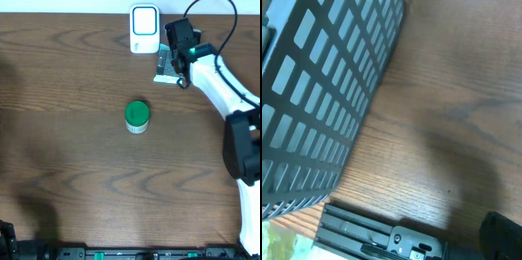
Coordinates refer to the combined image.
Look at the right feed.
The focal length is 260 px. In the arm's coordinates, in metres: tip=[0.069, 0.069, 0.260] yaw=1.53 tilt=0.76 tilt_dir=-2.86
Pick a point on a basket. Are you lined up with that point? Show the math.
Basket: pixel (269, 110)
Spot straight below the gripper: (421, 210)
Offset right in the image ≈ -0.066 m
Offset up in the image ≈ 0.060 m
Image right, in the arm's axes = (cos(yaw), sin(yaw)) = (cos(1.53), sin(1.53)) = (0.041, 0.999)
Image up, in the arm's axes = (-sin(yaw), cos(yaw)) = (-0.999, 0.041)
Move = offset right × image right + offset up × image up = -0.066 × (0.041, 0.999) + 0.060 × (-0.999, 0.041) = (-0.063, -0.063) m
Target = tip + move = (0.069, 0.069) + (-0.063, -0.063) = (0.006, 0.006) m
Length of the move = √((-0.063)² + (-0.063)²) = 0.089 m
Lined up (within 0.02 m)? 0.089 ≥ 0.02, so no
